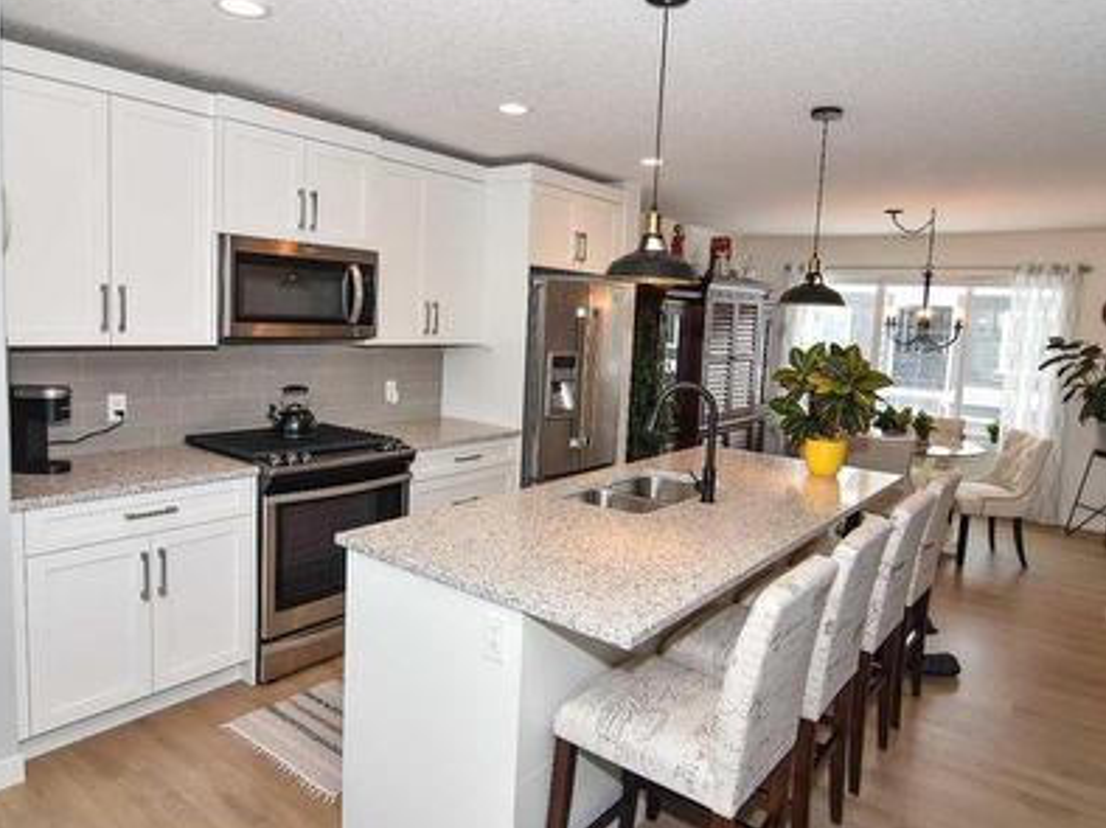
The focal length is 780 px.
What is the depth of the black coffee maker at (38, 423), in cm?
268.4
